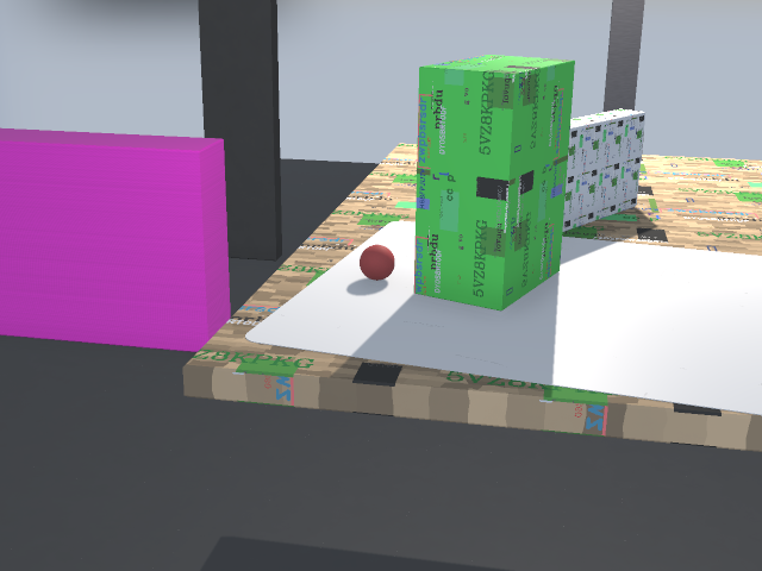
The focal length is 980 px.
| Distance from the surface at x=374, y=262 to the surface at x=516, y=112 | 220 mm |
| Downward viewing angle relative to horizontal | 19° |
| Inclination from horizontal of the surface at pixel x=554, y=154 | 90° |
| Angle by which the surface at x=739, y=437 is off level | 90° |
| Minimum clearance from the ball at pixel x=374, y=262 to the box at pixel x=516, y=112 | 36 mm |
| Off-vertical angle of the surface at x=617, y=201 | 0° |
